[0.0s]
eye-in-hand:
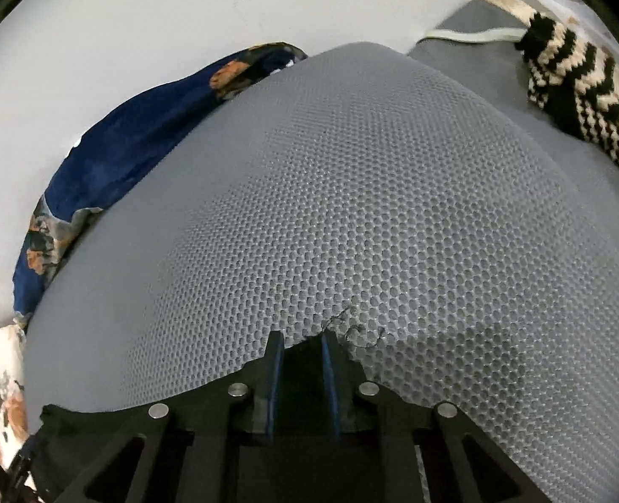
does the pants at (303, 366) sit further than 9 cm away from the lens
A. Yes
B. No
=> A. Yes
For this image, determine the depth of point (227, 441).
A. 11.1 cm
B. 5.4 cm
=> B. 5.4 cm
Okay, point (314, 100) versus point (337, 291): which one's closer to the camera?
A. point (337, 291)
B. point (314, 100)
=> A. point (337, 291)
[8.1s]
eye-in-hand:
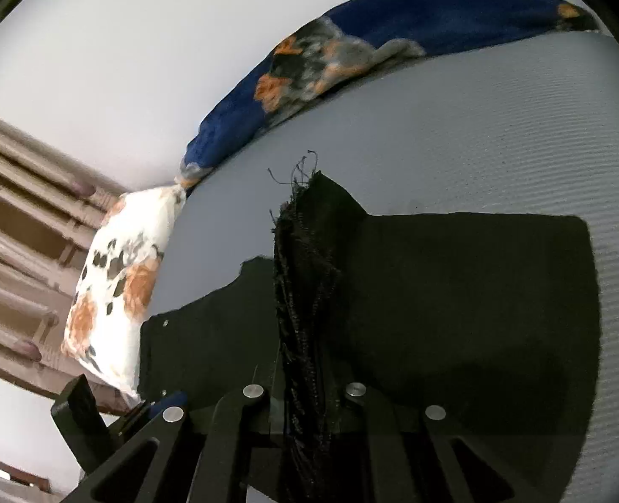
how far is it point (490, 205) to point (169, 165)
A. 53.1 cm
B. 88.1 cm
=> B. 88.1 cm
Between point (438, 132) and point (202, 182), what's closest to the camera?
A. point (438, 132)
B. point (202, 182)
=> A. point (438, 132)
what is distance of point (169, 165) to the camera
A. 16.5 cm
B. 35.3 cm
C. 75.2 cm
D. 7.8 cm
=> C. 75.2 cm
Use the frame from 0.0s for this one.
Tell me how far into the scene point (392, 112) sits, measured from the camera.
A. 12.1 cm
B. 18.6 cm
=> B. 18.6 cm
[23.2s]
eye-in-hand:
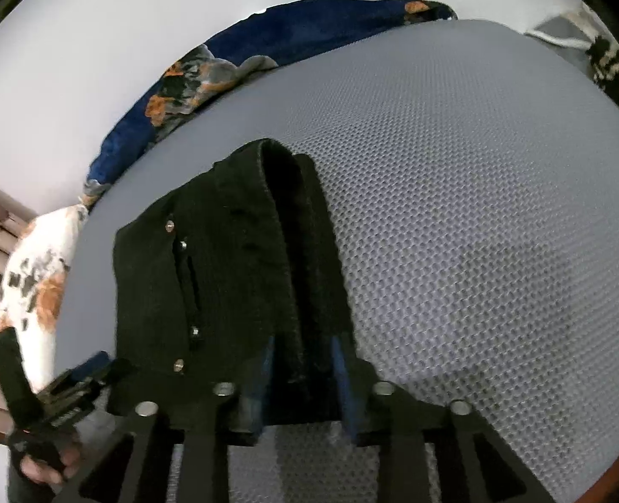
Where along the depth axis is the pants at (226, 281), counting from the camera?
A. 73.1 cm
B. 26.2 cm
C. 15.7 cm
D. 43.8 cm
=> C. 15.7 cm
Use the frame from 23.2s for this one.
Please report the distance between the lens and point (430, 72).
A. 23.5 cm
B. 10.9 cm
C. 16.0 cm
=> A. 23.5 cm
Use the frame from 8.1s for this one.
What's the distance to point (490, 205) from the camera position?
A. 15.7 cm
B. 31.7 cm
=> A. 15.7 cm
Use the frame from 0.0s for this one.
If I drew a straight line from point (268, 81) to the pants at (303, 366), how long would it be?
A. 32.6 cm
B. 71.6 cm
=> A. 32.6 cm
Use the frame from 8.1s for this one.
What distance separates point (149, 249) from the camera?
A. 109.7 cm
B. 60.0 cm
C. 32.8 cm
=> B. 60.0 cm
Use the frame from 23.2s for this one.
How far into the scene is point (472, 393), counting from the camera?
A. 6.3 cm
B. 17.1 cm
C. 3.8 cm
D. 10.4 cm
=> D. 10.4 cm
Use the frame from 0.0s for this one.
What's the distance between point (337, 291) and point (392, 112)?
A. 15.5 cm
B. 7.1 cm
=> A. 15.5 cm
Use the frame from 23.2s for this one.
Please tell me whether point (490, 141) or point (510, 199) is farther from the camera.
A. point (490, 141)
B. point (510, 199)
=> A. point (490, 141)
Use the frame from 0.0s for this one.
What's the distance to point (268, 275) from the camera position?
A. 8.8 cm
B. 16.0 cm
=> B. 16.0 cm
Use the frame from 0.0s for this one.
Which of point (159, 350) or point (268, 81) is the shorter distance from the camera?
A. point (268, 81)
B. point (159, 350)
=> B. point (159, 350)
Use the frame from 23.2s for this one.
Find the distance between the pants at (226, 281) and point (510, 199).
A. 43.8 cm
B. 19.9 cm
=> B. 19.9 cm
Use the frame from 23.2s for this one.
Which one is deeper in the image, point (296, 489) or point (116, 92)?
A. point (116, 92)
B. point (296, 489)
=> A. point (116, 92)
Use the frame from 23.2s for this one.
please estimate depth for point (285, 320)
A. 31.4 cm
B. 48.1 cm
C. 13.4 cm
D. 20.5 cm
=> C. 13.4 cm
